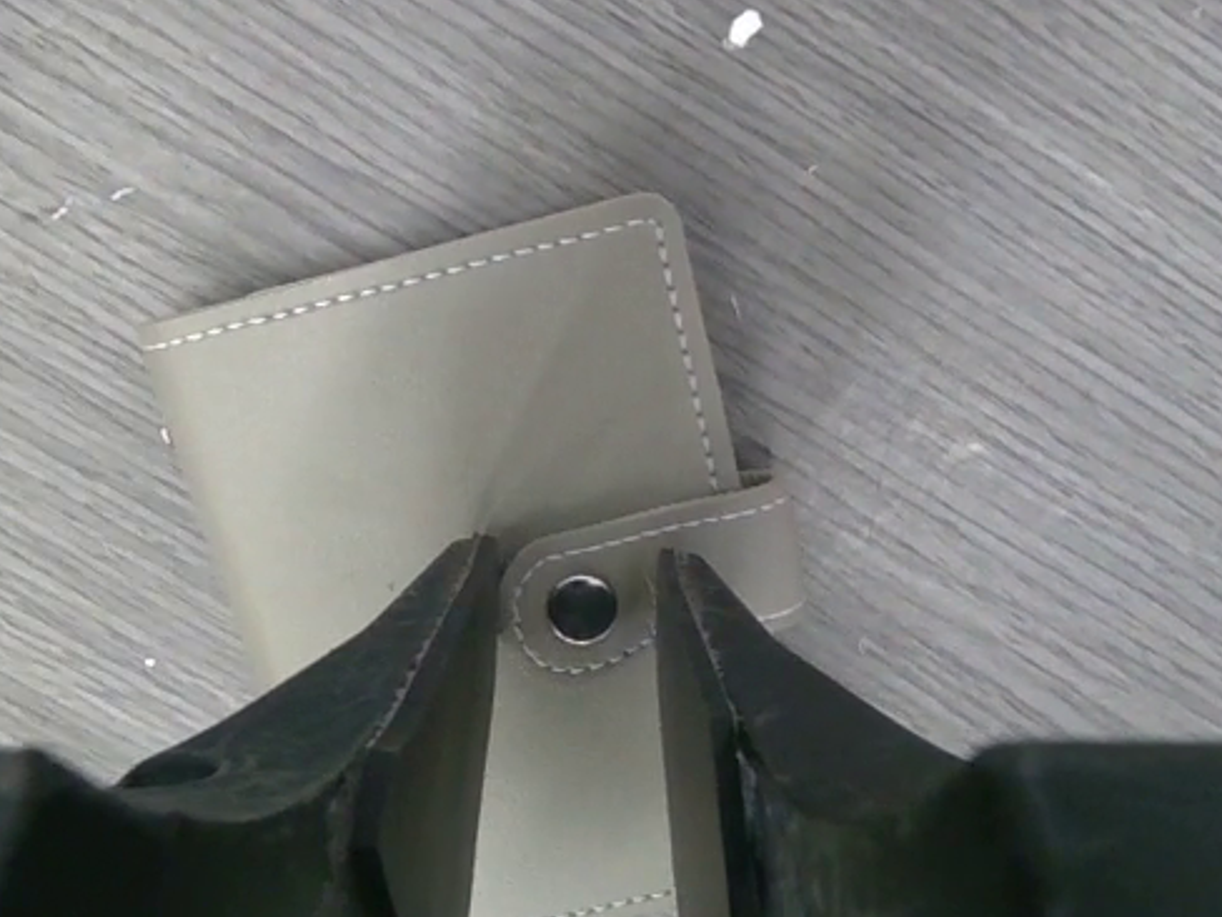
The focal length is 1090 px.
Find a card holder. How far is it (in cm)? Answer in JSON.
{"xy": [446, 394], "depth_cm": 14.8}
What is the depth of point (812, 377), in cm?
15.8
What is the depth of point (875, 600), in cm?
16.7
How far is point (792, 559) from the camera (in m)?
0.155
